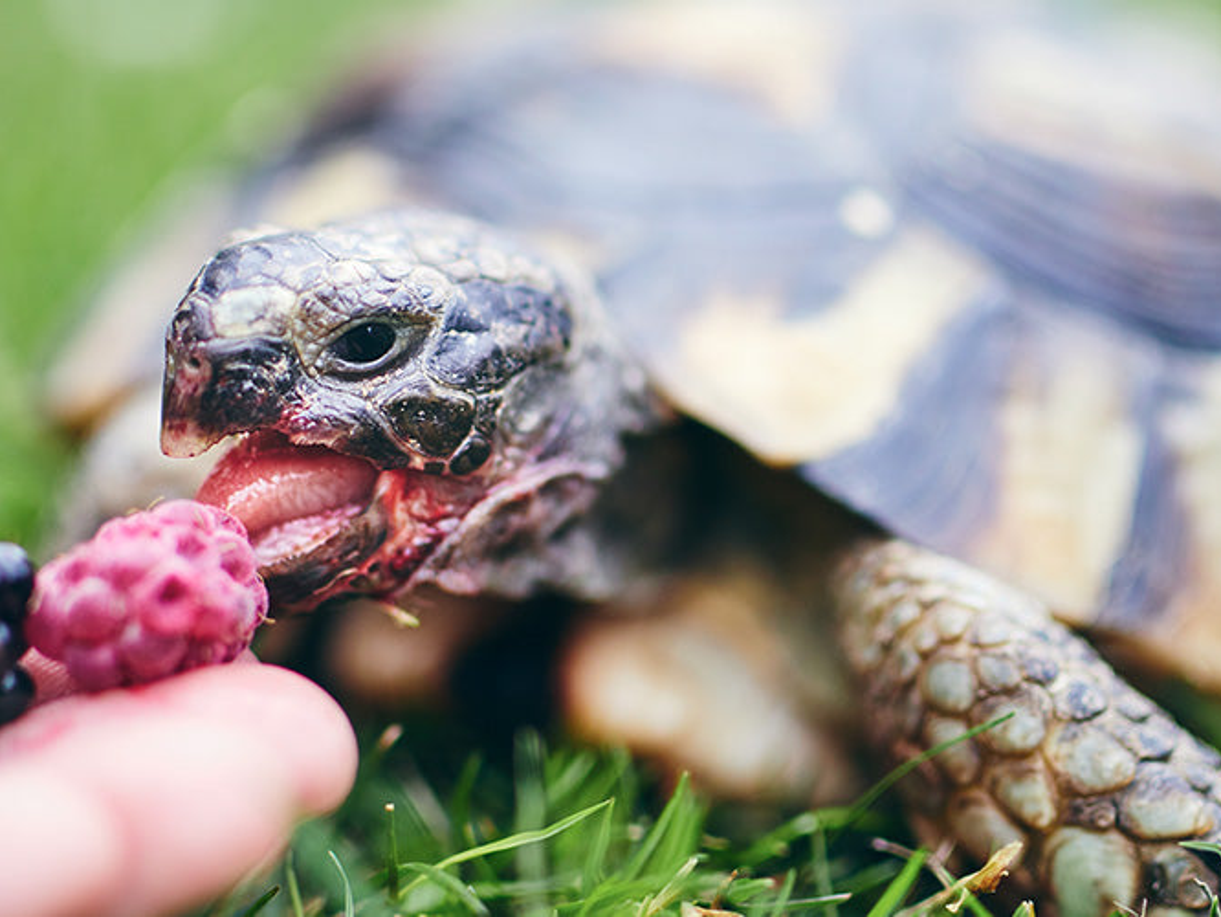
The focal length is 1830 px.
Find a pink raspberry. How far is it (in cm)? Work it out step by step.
Pixel: (151, 596)
Endpoints: (26, 639), (253, 563)
Size in pixels = √((253 − 26)² + (639 − 563)²) = 239 px
Real size ≈ 2.1 cm
Depth = focal length × real size ÷ size in pixels = 1830 × 2.1 ÷ 239 = 16.1 cm
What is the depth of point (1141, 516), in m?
0.223
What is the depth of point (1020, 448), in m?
0.218
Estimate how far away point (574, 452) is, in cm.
19.5
